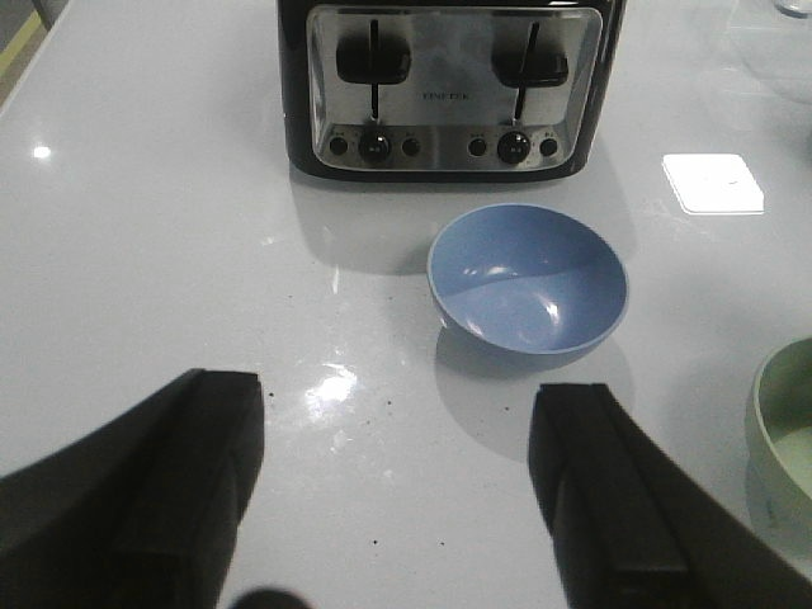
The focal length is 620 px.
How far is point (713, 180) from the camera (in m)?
0.571
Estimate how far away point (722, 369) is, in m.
0.437
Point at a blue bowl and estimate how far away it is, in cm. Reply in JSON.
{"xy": [523, 278], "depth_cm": 47.5}
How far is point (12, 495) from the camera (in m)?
0.073
